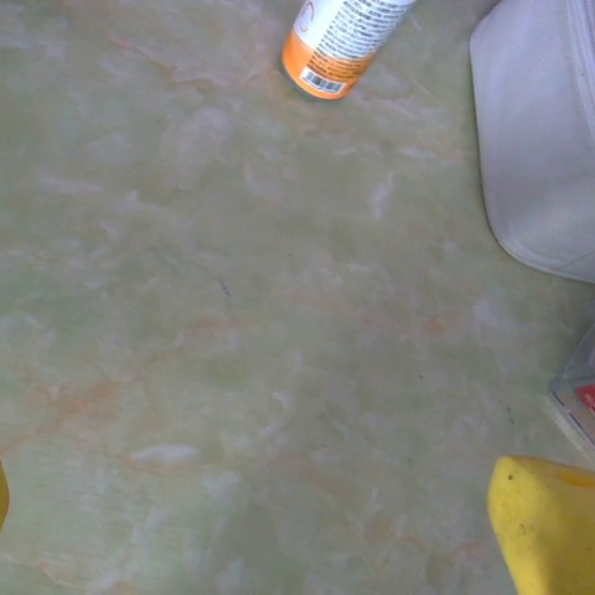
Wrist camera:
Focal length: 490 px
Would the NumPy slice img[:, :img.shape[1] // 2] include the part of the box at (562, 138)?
No
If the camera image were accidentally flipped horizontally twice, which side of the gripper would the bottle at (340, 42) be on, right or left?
Right
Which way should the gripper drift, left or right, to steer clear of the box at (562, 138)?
Left
